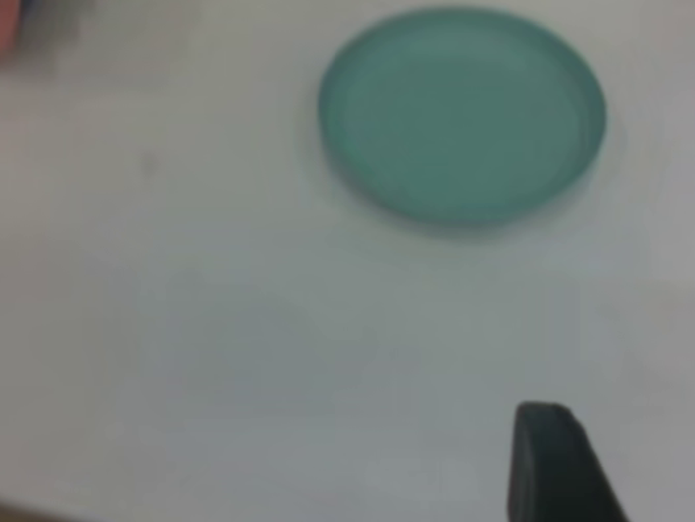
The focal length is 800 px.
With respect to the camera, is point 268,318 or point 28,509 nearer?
point 28,509

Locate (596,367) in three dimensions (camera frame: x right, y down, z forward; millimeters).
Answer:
(147, 63, 479)

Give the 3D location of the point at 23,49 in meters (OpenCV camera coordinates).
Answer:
(-0.256, -0.167, 0.633)

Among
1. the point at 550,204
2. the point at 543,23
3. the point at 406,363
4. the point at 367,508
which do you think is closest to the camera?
the point at 367,508

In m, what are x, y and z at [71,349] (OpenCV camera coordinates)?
(-0.170, 0.055, 0.494)

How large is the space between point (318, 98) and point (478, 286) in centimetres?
18.3

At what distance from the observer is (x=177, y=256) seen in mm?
528

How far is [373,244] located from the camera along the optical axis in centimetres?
52.9

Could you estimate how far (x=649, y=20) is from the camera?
25.02 inches

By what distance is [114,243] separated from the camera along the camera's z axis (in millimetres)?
534

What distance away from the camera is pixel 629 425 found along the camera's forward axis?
1.507 feet

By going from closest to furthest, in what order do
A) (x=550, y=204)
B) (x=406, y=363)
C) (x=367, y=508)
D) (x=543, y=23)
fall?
(x=367, y=508) < (x=406, y=363) < (x=550, y=204) < (x=543, y=23)

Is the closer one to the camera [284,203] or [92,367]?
[92,367]

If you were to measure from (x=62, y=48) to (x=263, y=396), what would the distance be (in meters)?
0.343

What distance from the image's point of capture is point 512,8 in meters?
0.647

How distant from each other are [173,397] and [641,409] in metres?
0.271

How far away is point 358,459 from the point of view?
1.485 ft

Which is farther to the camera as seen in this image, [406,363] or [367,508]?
[406,363]

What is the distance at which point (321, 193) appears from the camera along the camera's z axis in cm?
55.3

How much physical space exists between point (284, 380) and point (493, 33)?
1.057ft

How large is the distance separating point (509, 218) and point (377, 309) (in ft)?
0.361

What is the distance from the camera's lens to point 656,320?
49.4 centimetres

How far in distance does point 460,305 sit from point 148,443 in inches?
8.09
